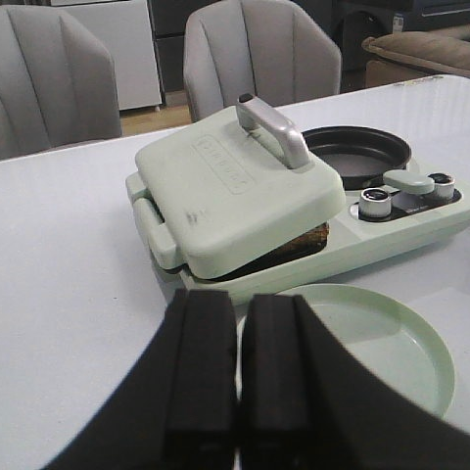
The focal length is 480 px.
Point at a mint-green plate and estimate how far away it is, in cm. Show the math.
Pixel: (385, 333)
Edges: (326, 284), (453, 392)
Span in pixels = sqrt((453 - 326)^2 + (392 - 284)^2) = 167 px
Physical span: about 14.8 cm
Distance = focal length * physical span / span in pixels = 480 * 14.8 / 167 = 42.5 cm
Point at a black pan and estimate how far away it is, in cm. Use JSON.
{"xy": [360, 152], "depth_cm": 67.1}
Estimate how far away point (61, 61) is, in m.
1.638
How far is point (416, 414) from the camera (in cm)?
7.0
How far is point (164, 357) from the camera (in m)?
0.085
